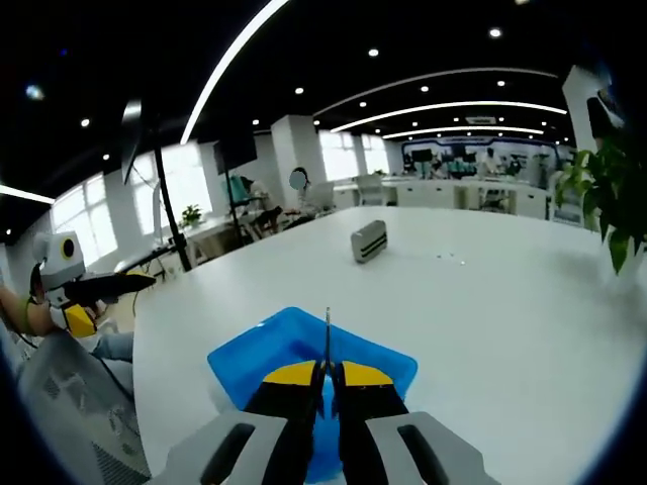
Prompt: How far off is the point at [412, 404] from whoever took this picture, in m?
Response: Estimated at 0.150 m.

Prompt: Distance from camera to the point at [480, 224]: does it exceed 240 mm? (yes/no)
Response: yes

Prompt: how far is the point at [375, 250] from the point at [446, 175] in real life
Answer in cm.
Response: Roughly 523.6 cm.

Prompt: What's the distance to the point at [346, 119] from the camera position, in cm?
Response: Its depth is about 435.9 cm.

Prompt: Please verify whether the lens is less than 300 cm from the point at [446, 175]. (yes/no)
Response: no

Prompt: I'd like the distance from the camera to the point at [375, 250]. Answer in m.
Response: Its depth is about 0.479 m.

